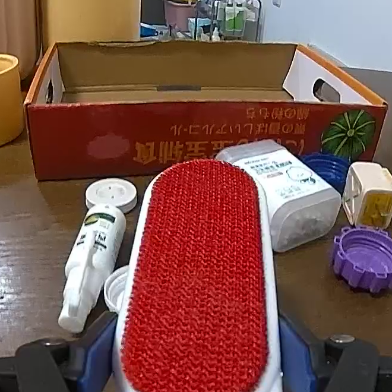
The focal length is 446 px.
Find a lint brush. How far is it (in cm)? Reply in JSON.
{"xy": [201, 279], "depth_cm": 14.6}
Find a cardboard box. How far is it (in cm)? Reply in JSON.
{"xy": [201, 125], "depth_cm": 35.9}
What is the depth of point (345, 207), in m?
0.353
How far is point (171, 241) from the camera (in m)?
0.160
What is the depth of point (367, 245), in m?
0.306
